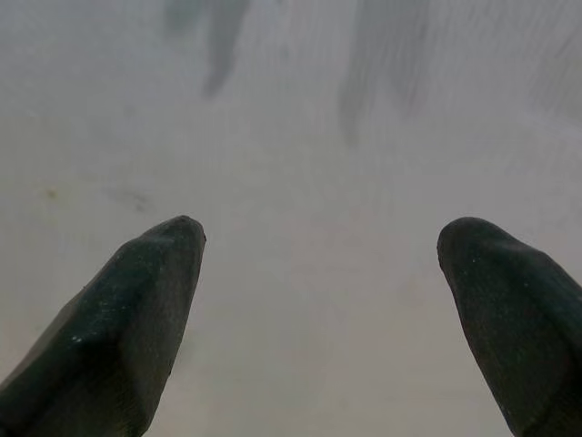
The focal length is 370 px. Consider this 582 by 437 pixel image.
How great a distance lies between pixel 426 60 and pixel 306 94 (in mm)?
57

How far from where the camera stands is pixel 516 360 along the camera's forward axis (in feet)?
0.23

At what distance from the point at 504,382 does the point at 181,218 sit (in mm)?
83

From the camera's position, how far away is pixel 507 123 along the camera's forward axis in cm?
16.2

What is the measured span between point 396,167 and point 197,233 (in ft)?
0.40

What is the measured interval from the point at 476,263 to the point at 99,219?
263 millimetres

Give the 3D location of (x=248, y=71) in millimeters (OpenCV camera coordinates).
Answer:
(-21, -71, 184)

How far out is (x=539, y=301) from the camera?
6.3 centimetres

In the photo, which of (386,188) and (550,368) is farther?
(386,188)

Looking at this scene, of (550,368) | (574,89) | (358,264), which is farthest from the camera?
(358,264)

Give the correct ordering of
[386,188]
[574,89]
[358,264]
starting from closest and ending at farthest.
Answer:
[574,89] → [386,188] → [358,264]

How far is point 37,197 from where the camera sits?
0.920ft

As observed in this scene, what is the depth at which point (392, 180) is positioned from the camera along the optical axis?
0.19 meters

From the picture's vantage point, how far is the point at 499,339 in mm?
74

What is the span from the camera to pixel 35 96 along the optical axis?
230 mm

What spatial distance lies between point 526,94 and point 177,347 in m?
0.17

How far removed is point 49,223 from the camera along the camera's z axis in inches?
11.52

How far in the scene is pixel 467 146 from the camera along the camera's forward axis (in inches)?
6.75

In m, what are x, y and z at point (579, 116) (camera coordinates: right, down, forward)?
(0.121, -0.041, 0.153)

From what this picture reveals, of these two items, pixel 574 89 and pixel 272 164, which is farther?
pixel 272 164

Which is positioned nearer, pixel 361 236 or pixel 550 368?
pixel 550 368

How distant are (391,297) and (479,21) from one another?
0.15m

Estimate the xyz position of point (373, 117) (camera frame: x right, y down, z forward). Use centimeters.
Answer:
(4.0, -4.6, 17.7)
